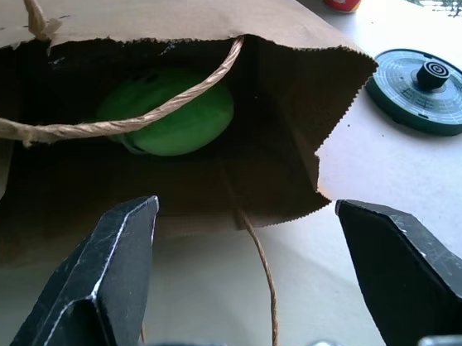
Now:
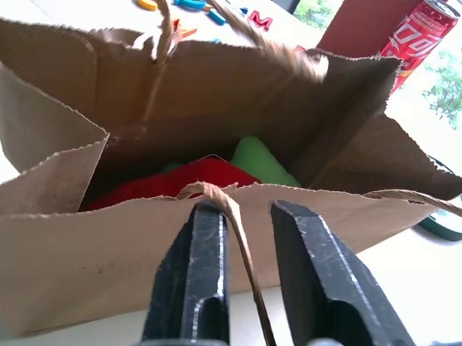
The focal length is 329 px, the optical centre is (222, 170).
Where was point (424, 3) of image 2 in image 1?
out of view
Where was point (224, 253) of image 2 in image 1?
on the gripper
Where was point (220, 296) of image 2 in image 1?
on the gripper
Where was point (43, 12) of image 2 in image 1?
out of view
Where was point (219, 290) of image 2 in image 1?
on the gripper
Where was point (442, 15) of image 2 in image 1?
out of view
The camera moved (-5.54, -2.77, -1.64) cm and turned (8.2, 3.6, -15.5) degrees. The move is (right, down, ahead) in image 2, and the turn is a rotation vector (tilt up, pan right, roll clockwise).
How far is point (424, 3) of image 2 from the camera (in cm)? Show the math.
Match in image 1: out of view, so can't triangulate
Estimated depth ≈ 38.1 cm
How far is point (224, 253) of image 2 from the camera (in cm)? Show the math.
Match in image 1: it moves with the camera, so can't triangulate
Estimated depth ≈ 6.8 cm
